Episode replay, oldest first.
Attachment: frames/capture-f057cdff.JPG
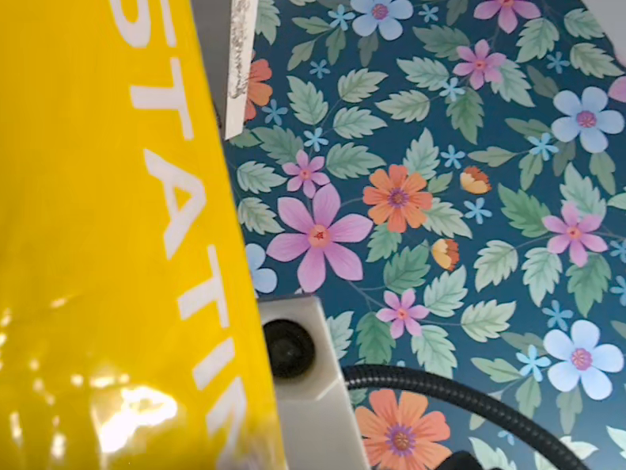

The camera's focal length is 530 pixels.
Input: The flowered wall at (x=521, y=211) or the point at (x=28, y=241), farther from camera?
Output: the flowered wall at (x=521, y=211)
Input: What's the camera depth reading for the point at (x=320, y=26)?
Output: around 83 cm
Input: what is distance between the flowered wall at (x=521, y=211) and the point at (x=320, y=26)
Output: around 36 cm
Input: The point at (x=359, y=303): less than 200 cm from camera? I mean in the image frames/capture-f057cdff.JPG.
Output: yes
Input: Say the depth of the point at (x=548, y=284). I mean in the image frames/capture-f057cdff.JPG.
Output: around 82 cm
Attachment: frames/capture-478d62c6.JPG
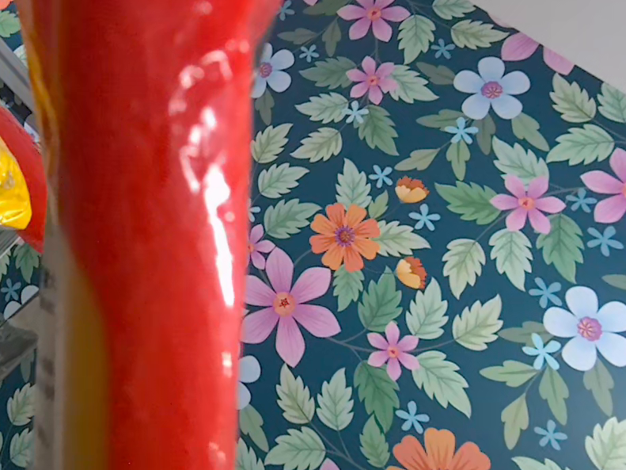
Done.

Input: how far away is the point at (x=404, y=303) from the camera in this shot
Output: around 75 cm
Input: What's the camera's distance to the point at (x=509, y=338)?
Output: around 74 cm
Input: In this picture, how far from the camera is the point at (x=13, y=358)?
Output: around 38 cm
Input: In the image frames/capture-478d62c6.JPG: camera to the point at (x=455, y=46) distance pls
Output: around 83 cm
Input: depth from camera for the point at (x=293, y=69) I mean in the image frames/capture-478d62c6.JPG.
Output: around 82 cm
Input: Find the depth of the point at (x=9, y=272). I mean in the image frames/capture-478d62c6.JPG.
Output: around 74 cm
